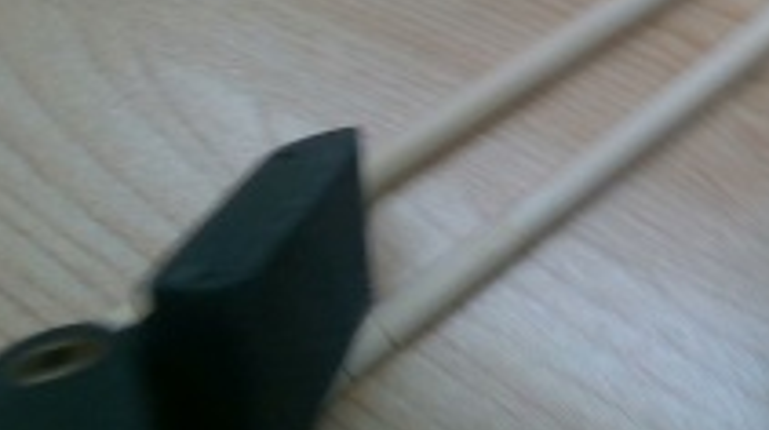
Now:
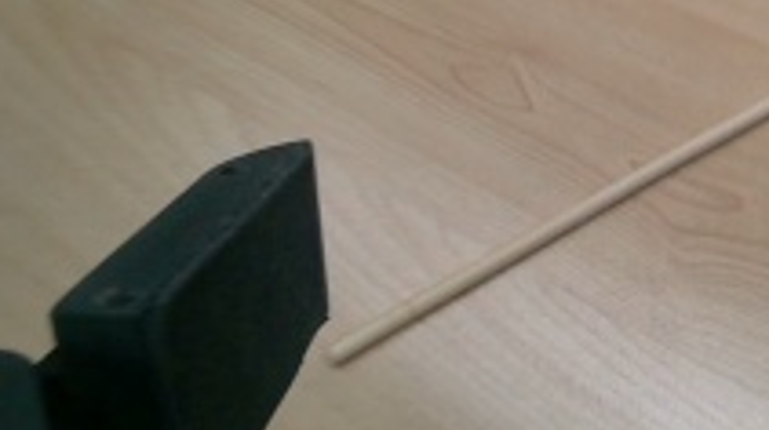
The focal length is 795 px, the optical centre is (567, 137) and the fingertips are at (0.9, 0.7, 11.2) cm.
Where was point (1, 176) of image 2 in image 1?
out of view
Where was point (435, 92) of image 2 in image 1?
out of view
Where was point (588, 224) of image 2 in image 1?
[570, 79]
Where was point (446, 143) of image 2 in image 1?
out of view
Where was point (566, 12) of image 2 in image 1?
out of view
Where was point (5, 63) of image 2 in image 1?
out of view
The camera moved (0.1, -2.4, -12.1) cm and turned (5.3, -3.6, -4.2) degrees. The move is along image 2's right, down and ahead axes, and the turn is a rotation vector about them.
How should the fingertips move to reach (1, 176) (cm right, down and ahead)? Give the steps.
In image 1: out of view, so can't triangulate
Depth by eye ≈ 24.7 cm
Right of the camera ≈ -17.8 cm
Down from the camera ≈ 1.2 cm
Offset = (right, down, depth) - fingertips = (-17.8, 1.2, 24.7) - (0.9, 0.7, 11.2) = (-18.7, 0.5, 13.5) cm
Would the fingertips close on that exact spot? no
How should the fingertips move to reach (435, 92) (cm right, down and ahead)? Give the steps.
In image 1: out of view, so can't triangulate
Depth by eye ≈ 26.2 cm
Right of the camera = (x - centre x) × depth / focal length = (435 - 567) × 26.2 / 795 = -4.4 cm
Down from the camera = (y - centre y) × depth / focal length = (92 - 137) × 26.2 / 795 = -1.5 cm
Offset = (right, down, depth) - fingertips = (-4.4, -1.5, 26.2) - (0.9, 0.7, 11.2) = (-5.3, -2.2, 15.0) cm
Would the fingertips close on that exact spot? no
